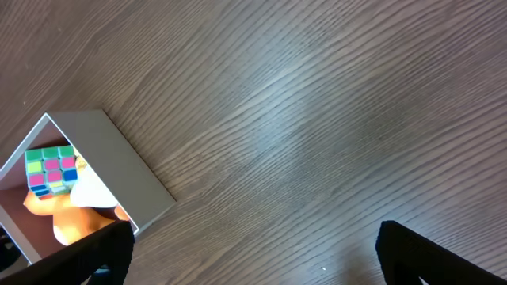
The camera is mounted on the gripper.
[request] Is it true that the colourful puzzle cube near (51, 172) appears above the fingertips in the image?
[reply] yes
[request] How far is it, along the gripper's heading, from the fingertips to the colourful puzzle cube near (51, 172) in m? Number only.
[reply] 0.239
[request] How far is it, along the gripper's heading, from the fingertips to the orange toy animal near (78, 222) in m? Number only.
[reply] 0.216
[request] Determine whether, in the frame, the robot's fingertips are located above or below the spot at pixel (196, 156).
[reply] below
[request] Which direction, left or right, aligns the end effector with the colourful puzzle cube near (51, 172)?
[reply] left
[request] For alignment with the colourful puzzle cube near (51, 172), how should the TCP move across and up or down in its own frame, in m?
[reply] left: 0.287, down: 0.121
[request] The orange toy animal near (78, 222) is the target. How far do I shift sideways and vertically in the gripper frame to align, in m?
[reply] left: 0.255, down: 0.191
